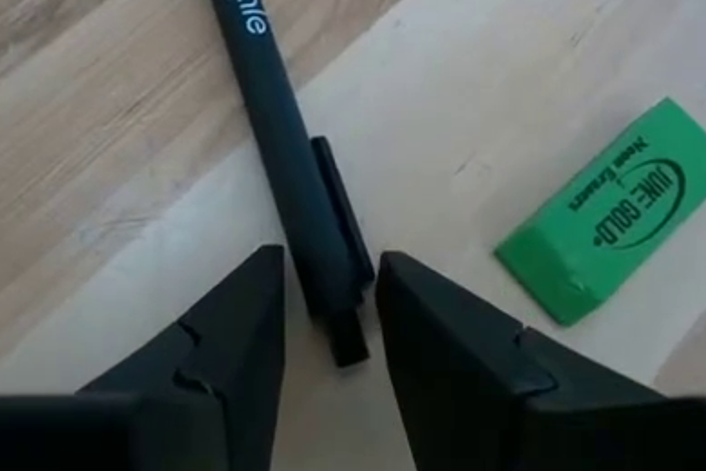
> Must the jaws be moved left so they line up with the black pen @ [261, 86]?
Yes
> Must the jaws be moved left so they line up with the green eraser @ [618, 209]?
No
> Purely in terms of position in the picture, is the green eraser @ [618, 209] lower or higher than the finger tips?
Higher
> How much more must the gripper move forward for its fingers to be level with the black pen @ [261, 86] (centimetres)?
Approx. 1.9 centimetres
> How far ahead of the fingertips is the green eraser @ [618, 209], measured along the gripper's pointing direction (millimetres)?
Approx. 7 millimetres
